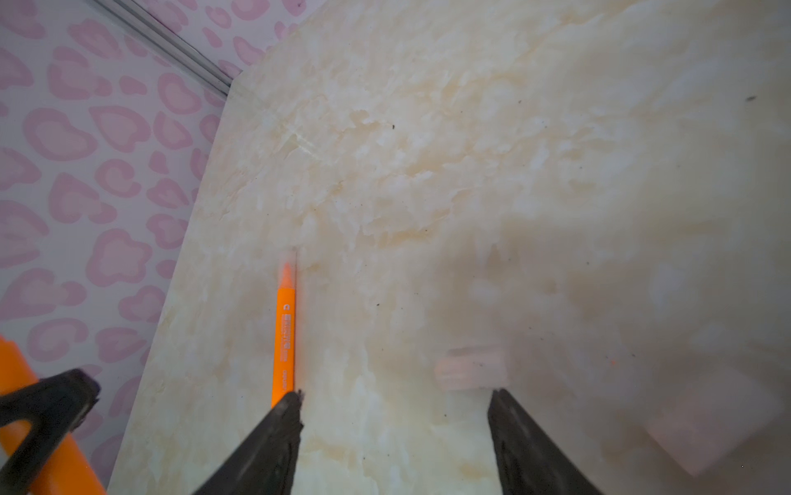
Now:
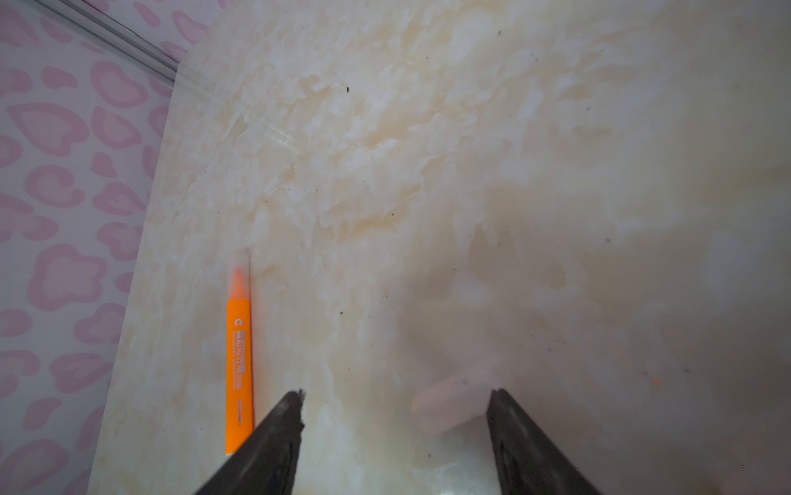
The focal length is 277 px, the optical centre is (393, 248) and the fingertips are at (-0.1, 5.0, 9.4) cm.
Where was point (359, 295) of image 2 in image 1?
[393, 291]
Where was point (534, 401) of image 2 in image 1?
[527, 375]
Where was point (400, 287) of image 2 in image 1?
[429, 287]
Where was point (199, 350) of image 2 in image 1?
[243, 329]
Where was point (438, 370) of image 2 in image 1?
[456, 350]
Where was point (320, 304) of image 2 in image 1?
[359, 296]
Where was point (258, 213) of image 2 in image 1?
[306, 218]
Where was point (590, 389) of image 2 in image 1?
[568, 367]
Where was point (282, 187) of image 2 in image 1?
[330, 199]
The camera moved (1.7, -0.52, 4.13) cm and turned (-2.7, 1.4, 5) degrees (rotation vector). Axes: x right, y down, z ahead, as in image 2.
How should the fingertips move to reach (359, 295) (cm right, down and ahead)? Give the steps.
In image 1: (393, 291)
Lens distortion: small
Corrected for the turn = (393, 291) rotated by (2.7, -1.4, -5) degrees = (389, 278)
Parallax in x = 389 - 359 = 30 px
Pixels from centre = 389 - 393 = -4 px
Depth = (focal length * move right - pixels from centre * move ahead) / parallax = (277 * 1.7 - (-4) * 4.13) / 30 = (470.9 - (-16.52)) / 30 = 487.42 / 30 = 16.2 cm
Right of the camera ≈ -2.0 cm
Down from the camera ≈ 2.6 cm
Offset = (right, down, depth) - fingertips = (-2.0, 2.6, 16.2) - (-0.1, 5.0, 9.4) = (-1.9, -2.4, 6.8) cm
Is that point where the fingertips would close? no
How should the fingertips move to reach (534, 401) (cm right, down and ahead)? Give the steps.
In image 1: (527, 375)
Lens distortion: small
Corrected for the turn = (527, 375) rotated by (2.7, -1.4, -5) degrees = (526, 347)
Parallax in y = 347 - 401 = -54 px
Pixels from centre = 347 - 248 = 99 px
Depth = (focal length * move down - pixels from centre * move ahead) / parallax = (277 * (-0.52) - 99 * 4.13) / (-54) = (-144.04 - 408.87) / (-54) = -552.91 / (-54) = 10.2 cm
Right of the camera ≈ 5.2 cm
Down from the camera ≈ 5.3 cm
Offset = (right, down, depth) - fingertips = (5.2, 5.3, 10.2) - (-0.1, 5.0, 9.4) = (5.3, 0.3, 0.8) cm
Is that point where the fingertips would close? no
